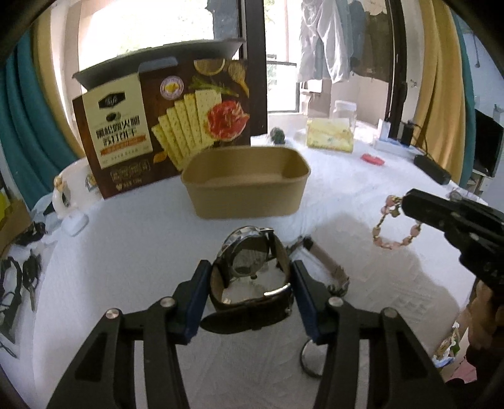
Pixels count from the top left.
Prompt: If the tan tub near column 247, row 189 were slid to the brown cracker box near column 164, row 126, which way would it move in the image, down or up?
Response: up

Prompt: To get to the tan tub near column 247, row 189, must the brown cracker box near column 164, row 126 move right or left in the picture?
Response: right

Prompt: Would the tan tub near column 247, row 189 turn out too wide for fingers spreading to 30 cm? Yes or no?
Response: No.

